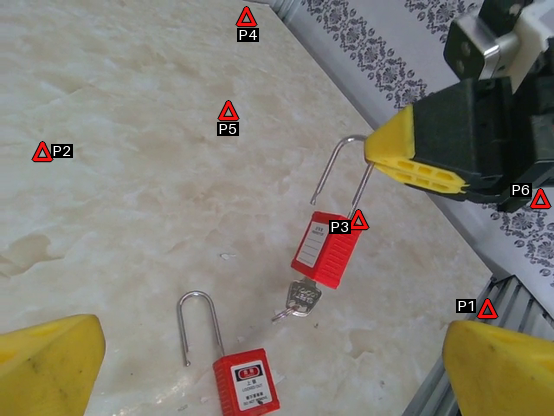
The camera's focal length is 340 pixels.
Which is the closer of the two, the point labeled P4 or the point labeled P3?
The point labeled P3

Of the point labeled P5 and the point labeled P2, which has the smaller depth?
The point labeled P2

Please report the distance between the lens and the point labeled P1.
Approx. 51 cm

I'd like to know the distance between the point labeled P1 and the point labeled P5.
Approx. 48 cm

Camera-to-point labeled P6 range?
Approx. 55 cm

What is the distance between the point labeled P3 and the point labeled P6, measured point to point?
Approx. 33 cm

